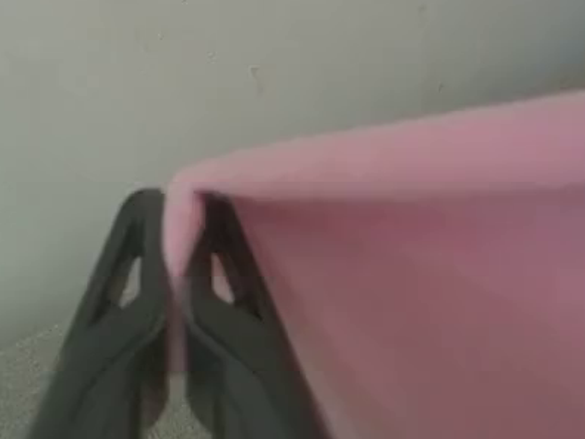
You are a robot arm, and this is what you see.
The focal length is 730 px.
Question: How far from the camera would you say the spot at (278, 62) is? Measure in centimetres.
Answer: The camera is 38.9 cm from the spot at (278, 62).

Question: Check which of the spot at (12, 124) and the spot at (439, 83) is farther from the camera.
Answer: I'd go with the spot at (439, 83).

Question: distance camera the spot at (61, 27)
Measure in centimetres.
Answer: It's roughly 32.0 cm from the lens.

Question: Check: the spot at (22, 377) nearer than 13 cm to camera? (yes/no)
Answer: no

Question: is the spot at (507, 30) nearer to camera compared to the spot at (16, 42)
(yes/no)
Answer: no

